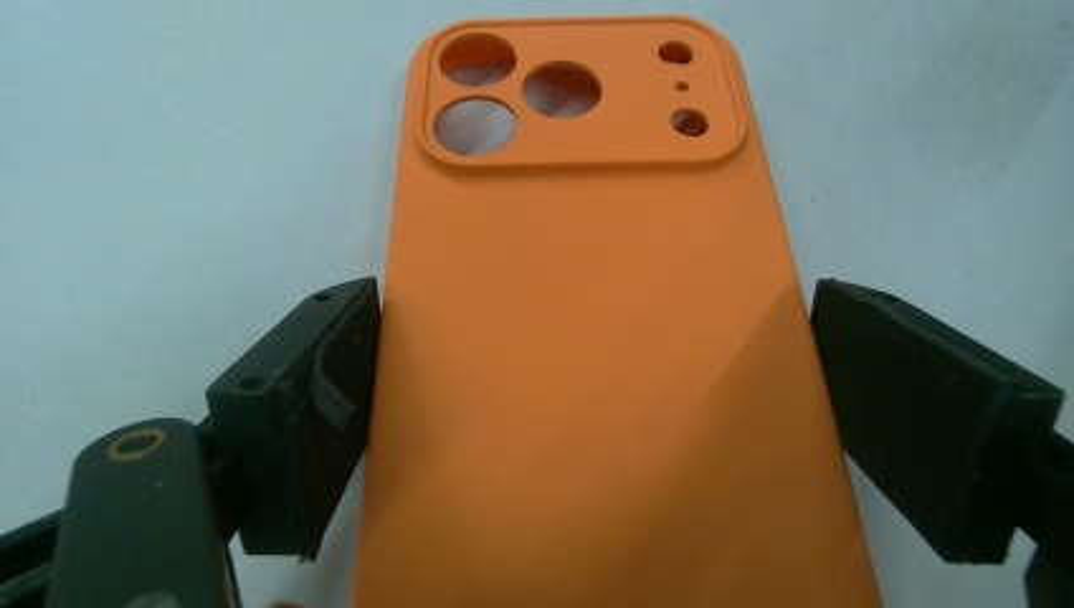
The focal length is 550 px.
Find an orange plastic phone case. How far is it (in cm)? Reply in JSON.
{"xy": [609, 469], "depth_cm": 7.6}
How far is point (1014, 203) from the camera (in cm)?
12.2
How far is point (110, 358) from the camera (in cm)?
10.4
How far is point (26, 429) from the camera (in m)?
0.10
